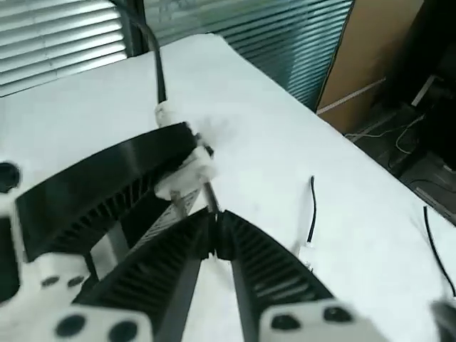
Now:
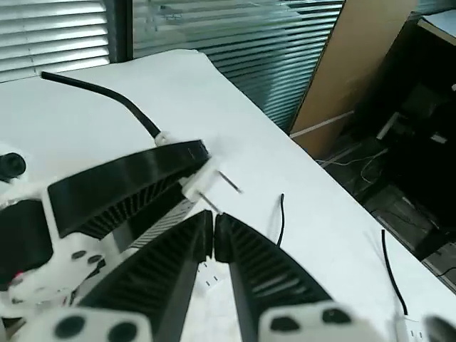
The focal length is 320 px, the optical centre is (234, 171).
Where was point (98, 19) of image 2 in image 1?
[112, 14]
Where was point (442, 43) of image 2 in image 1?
out of view
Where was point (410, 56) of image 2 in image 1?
[443, 13]
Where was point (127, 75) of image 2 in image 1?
[145, 68]
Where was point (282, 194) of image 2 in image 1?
[312, 176]
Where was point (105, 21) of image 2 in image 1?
[118, 15]
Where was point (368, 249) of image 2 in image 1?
[409, 228]
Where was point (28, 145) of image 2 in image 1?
[57, 149]
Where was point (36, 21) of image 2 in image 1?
[51, 23]
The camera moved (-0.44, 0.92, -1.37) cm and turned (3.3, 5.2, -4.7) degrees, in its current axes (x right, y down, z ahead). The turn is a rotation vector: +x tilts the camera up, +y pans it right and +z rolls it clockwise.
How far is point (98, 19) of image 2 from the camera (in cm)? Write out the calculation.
Match in image 1: (112, 14)
Lens distortion: small
Corrected for the turn = (112, 14) rotated by (-3.3, -5.2, 4.7) degrees = (94, 20)
Parallax in x = 94 − 98 = -4 px, too small to triangulate
Estimated depth ≈ 65.0 cm
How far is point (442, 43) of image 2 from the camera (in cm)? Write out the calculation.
Match in image 1: out of view, so can't triangulate
Estimated depth ≈ 155.6 cm
